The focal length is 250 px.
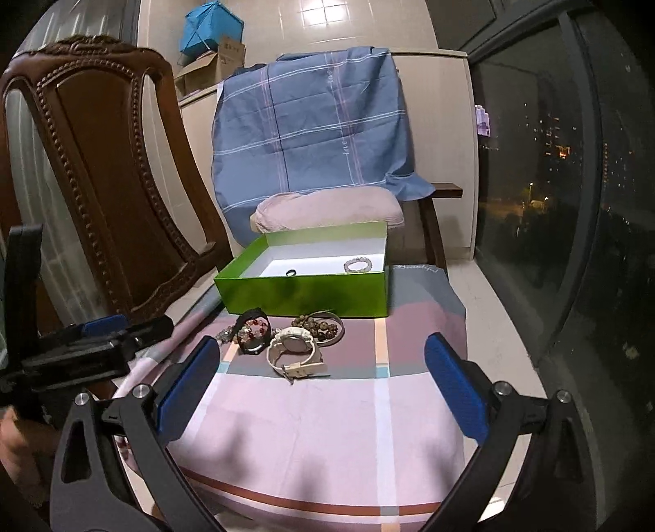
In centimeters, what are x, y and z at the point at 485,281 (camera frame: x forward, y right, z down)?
(103.9, 78.0, 7.7)

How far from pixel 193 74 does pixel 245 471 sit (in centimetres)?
172.2

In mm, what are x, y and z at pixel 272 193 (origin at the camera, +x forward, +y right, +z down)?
(1073, -230, -320)

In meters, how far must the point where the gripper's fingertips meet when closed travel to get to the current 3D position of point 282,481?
0.16

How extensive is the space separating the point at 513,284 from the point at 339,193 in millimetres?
806

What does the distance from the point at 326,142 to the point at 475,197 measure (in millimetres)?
779

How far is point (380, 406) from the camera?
0.22 meters

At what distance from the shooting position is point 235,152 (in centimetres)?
107.3

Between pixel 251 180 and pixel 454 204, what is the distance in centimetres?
98.4

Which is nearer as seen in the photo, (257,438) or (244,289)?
(257,438)

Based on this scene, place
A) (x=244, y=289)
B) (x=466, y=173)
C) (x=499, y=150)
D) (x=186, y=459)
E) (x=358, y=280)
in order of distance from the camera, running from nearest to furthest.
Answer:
(x=186, y=459)
(x=358, y=280)
(x=244, y=289)
(x=499, y=150)
(x=466, y=173)

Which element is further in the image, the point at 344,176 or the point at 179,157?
the point at 344,176

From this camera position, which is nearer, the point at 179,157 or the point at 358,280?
the point at 358,280

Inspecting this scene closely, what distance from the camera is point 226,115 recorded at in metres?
1.03

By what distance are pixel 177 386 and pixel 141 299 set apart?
316 mm

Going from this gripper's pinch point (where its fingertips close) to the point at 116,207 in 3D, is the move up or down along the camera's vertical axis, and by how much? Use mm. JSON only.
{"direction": "up", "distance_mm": 123}

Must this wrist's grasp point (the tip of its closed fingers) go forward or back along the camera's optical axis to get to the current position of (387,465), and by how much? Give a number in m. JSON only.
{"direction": "forward", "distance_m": 0.033}

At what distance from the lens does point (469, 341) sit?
0.76 meters

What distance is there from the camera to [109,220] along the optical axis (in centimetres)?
25.9

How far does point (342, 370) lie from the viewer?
27.4 centimetres

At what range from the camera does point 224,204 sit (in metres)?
1.05

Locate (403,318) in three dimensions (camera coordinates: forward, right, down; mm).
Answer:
(329, 108, 72)

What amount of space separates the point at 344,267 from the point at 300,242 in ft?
0.39

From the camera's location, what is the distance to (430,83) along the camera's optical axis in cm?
84.8

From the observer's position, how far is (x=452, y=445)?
0.541ft

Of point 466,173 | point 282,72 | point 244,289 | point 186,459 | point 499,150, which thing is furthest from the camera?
point 466,173

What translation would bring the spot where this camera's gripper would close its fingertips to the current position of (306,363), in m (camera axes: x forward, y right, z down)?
(0.138, -0.020, 0.073)
